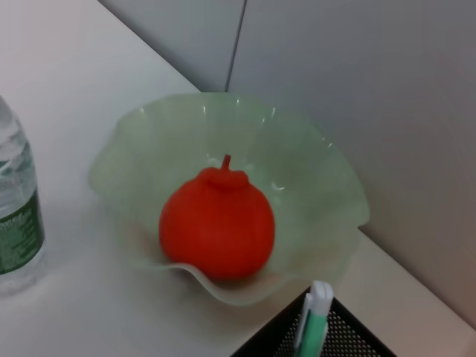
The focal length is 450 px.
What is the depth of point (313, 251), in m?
0.369
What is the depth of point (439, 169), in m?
0.354
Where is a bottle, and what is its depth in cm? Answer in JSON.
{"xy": [22, 236], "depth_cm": 27.7}
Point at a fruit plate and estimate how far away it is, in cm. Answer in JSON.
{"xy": [177, 135], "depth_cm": 41.1}
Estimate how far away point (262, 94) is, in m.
0.468
